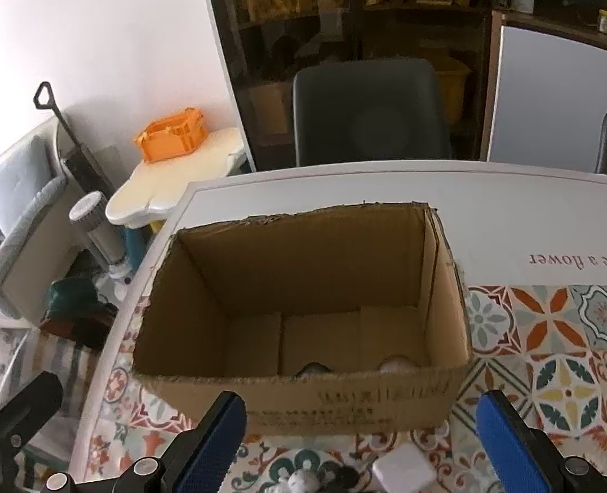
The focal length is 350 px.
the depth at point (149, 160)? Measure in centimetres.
It's about 147.6 centimetres away.

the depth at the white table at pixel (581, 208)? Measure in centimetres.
It's about 44.2 centimetres away.

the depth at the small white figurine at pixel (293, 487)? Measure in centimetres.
It's about 24.3 centimetres away.

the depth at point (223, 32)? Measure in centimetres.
It's about 95.6 centimetres away.

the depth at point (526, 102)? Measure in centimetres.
It's about 82.1 centimetres away.

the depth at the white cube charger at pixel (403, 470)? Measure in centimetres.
It's about 23.1 centimetres away.

